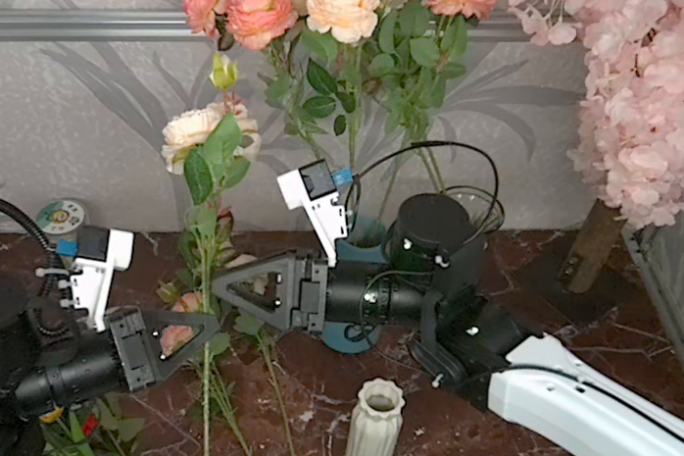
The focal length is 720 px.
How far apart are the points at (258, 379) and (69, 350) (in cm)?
49.1
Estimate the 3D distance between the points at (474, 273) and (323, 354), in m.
0.51
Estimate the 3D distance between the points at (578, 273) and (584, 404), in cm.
65.1
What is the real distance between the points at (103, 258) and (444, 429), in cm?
58.4
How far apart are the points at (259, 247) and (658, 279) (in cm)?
68.3
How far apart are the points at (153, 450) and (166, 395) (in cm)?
8.9
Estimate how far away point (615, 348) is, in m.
1.09
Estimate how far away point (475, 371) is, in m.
0.57
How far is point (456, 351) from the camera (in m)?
0.58
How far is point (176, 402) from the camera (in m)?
1.03
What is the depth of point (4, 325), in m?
0.52
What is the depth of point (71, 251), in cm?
61.1
